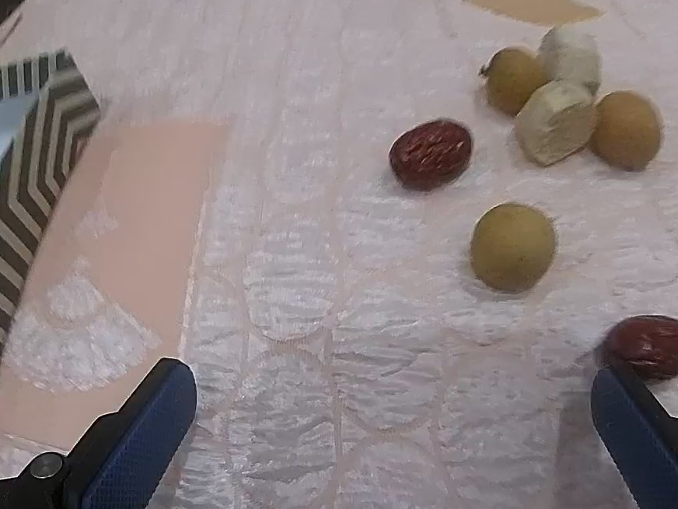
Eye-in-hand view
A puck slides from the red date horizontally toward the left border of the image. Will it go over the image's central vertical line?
yes
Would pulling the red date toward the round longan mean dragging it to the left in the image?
yes
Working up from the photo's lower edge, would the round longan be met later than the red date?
yes
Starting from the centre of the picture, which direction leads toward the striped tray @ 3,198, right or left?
left
